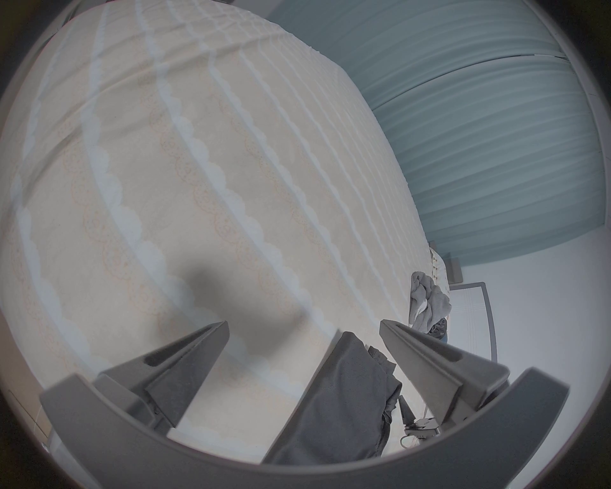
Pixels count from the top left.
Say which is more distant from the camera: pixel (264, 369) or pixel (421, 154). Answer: Pixel (421, 154)
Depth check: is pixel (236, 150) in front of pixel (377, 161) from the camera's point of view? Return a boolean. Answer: True
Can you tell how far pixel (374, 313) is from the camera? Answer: 26.5 cm
